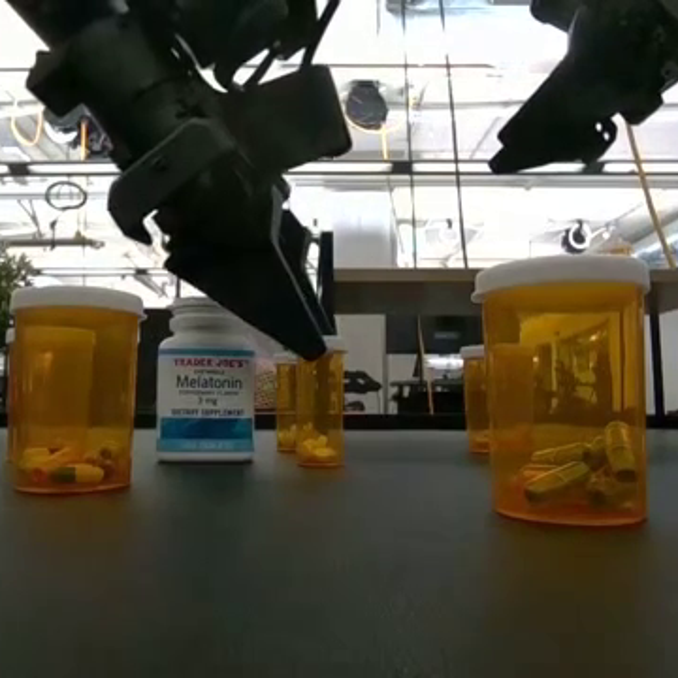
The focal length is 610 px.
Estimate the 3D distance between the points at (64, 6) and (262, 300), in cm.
19.3
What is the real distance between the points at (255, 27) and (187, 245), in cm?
13.7
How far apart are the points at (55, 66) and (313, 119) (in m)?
0.143
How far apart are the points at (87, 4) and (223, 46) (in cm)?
7.9
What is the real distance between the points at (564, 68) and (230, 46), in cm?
19.3
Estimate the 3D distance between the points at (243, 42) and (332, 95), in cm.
6.6
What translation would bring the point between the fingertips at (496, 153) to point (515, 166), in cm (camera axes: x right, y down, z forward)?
1.9, 0.3, 1.9
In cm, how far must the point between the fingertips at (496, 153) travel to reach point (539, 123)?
3.9
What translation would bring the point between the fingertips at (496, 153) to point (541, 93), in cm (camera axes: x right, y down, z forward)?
1.5, -2.4, -3.7
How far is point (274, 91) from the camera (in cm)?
29.5
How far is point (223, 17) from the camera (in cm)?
31.0
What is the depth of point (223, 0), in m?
0.307
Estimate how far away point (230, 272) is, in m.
0.279
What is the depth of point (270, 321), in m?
0.279
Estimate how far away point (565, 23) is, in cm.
41.5
